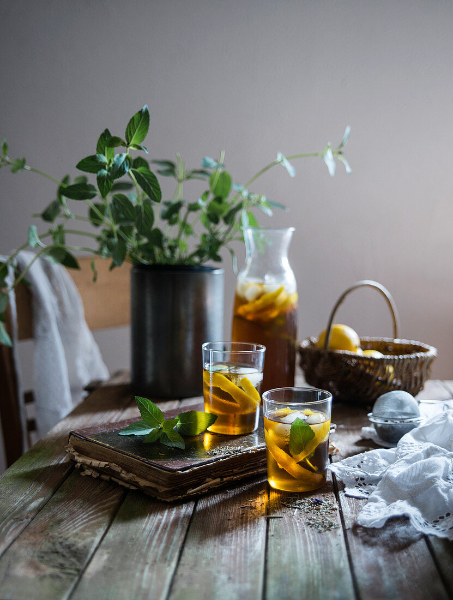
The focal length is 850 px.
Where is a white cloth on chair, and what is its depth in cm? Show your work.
Location: (59, 341)
Endpoints: (47, 258), (66, 413)
Apparent span = √((66 − 47)² + (413 − 258)²) = 156 px
Real span ≈ 24.7 cm
Distance = focal length × real span ÷ apparent span = 850 × 24.7 ÷ 156 = 134.6 cm
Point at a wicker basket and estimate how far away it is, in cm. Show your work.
Location: (366, 367)
Endpoints: (300, 364), (435, 355)
Apparent span = √((435 − 300)² + (364 − 355)²) = 135 px
Real span ≈ 18.0 cm
Distance = focal length × real span ÷ apparent span = 850 × 18.0 ÷ 135 = 113.3 cm
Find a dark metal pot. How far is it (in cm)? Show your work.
Location: (173, 327)
Endpoints: (161, 396), (183, 265)
Apparent span = √((183 − 161)² + (396 − 265)²) = 133 px
Real span ≈ 18.2 cm
Distance = focal length × real span ÷ apparent span = 850 × 18.2 ÷ 133 = 116.3 cm
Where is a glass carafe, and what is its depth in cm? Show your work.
Location: (268, 303)
Endpoints: (262, 227), (275, 387)
Apparent span = √((275 − 262)² + (387 − 227)²) = 161 px
Real span ≈ 20.8 cm
Distance = focal length × real span ÷ apparent span = 850 × 20.8 ÷ 161 = 109.8 cm
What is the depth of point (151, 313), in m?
1.167
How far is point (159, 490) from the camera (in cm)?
84.9
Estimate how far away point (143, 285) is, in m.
1.168
